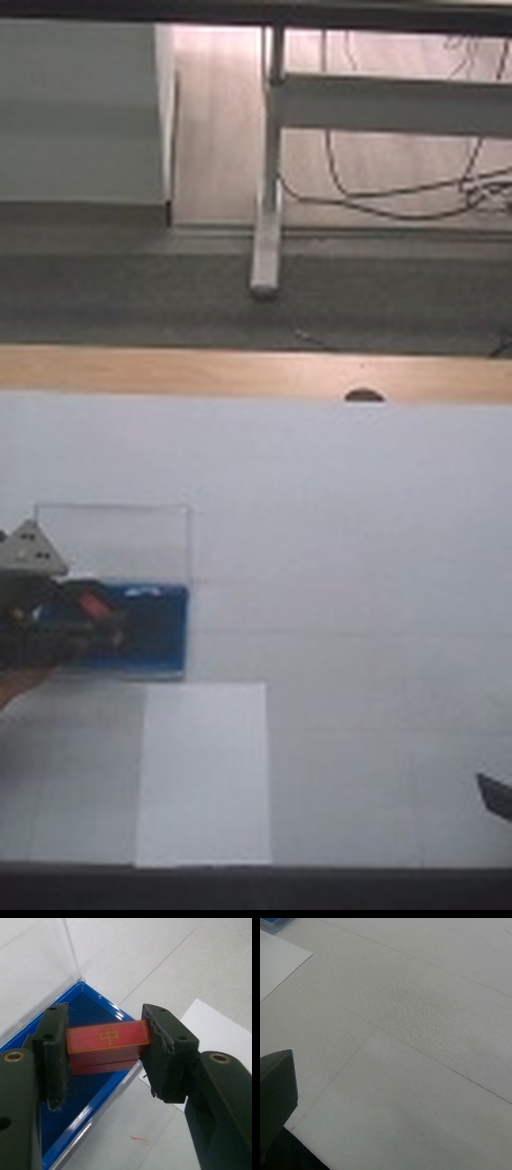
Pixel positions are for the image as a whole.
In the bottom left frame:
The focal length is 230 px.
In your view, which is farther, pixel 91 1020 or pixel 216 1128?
pixel 91 1020

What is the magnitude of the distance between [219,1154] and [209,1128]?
1.3cm

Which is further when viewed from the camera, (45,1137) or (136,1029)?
(45,1137)

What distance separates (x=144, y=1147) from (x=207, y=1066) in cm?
10.9

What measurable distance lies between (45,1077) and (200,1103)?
0.055 metres

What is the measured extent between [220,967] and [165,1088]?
214 mm

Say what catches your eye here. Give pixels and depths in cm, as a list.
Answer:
- shallow blue box (98, 1013): 18.8 cm

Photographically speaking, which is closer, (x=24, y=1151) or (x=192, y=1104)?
(x=24, y=1151)

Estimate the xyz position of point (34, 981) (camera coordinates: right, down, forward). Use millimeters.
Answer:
(-87, -59, 204)

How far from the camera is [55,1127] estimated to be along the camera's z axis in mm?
143

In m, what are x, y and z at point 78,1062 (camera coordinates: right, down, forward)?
(-0.022, 0.008, 0.101)

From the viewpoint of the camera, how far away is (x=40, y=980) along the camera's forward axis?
206 millimetres

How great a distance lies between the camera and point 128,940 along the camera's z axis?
0.252 metres

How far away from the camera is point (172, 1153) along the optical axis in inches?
6.57

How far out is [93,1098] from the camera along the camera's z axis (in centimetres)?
15.7

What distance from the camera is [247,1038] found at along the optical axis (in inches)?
8.88

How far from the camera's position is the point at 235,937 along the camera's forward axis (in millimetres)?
289

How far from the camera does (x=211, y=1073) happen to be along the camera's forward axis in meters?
0.075
